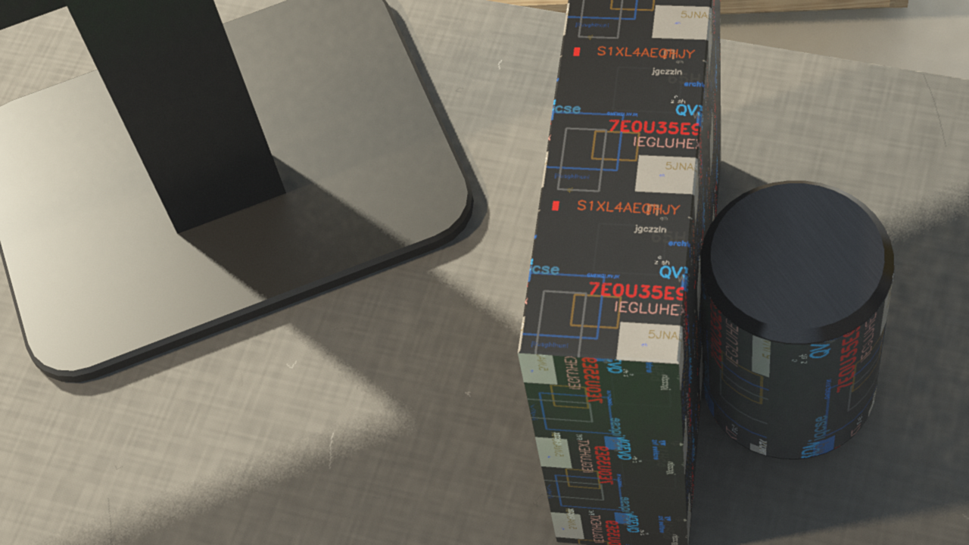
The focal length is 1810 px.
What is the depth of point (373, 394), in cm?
81.0
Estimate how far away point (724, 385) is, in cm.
73.9
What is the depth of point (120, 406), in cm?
82.2
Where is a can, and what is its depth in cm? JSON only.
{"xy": [793, 316], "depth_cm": 68.1}
